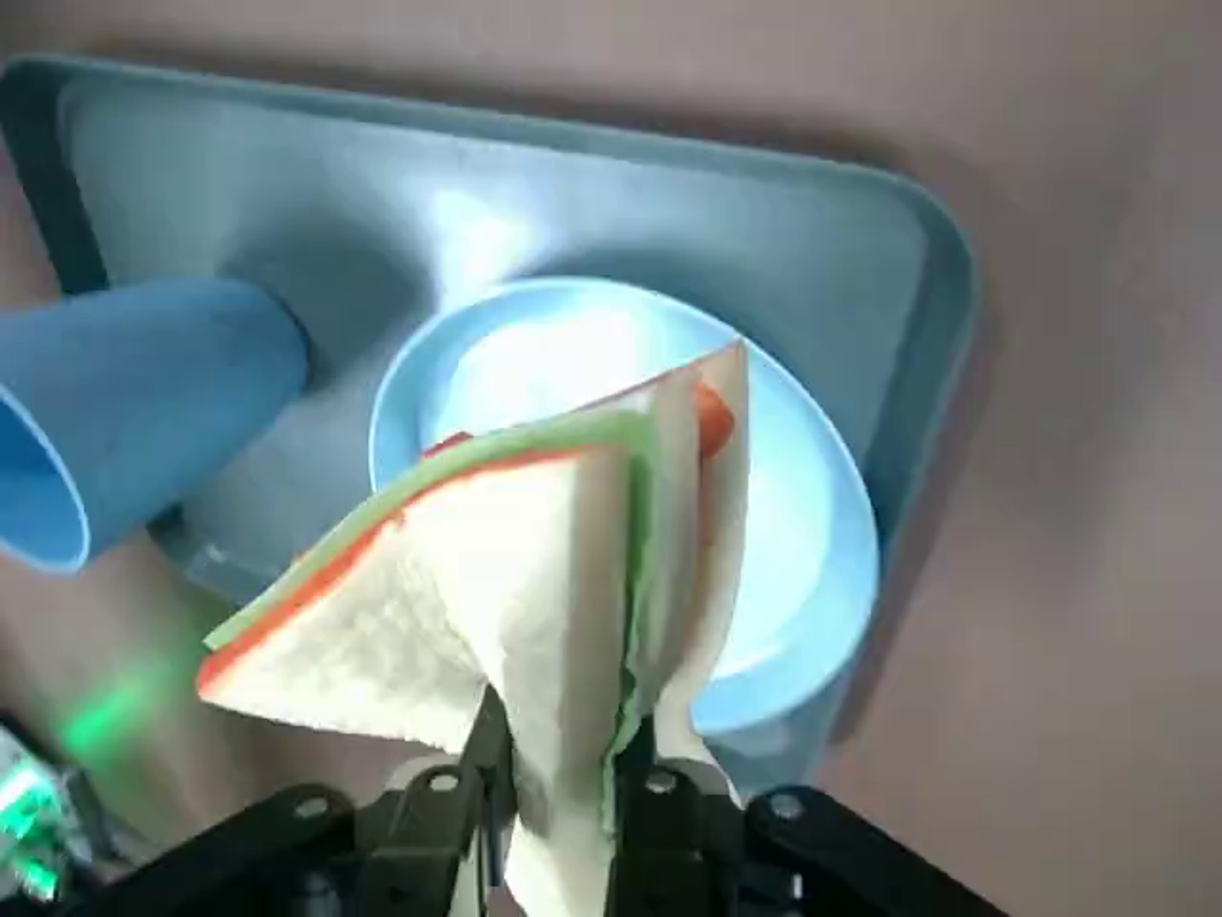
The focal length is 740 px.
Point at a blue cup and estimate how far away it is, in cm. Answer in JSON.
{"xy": [115, 411], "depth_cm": 21.0}
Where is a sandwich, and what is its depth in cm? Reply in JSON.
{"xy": [518, 595], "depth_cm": 12.2}
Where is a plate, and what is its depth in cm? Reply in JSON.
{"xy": [802, 518], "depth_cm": 23.8}
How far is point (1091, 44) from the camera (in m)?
0.166
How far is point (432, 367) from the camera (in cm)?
25.4
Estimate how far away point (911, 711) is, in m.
0.281
